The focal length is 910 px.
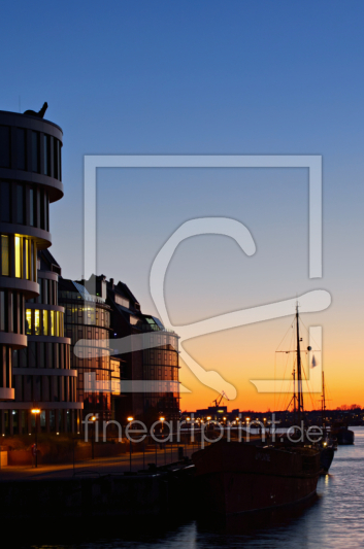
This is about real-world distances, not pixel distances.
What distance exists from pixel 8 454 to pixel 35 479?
19.0 m

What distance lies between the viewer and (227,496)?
49832mm

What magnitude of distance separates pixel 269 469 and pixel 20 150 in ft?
86.1

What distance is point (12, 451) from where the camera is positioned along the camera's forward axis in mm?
66555

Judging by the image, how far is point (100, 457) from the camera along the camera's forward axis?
78.3 metres

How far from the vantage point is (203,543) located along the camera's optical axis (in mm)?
42535

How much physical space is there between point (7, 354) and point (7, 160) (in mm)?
12694

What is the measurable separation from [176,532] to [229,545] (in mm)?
5622

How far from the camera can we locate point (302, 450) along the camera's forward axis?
68.9 m

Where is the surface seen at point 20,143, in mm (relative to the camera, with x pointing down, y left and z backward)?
(-8621, 10663, -60785)

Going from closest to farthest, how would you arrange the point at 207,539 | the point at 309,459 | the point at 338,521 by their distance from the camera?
the point at 207,539 < the point at 338,521 < the point at 309,459

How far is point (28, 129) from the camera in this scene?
61.0 m

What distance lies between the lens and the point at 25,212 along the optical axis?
2418 inches

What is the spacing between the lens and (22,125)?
6038cm

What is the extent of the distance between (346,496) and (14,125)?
121 feet

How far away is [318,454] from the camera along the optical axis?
218 feet

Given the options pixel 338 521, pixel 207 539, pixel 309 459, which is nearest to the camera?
pixel 207 539

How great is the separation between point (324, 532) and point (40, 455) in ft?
91.4

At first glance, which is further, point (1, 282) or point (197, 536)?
point (1, 282)

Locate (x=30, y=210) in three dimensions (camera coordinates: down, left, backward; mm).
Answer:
(-4290, 10187, -61864)

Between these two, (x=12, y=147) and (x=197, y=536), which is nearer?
(x=197, y=536)

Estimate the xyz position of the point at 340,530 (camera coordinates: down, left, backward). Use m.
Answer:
(13.51, -8.36, -47.57)
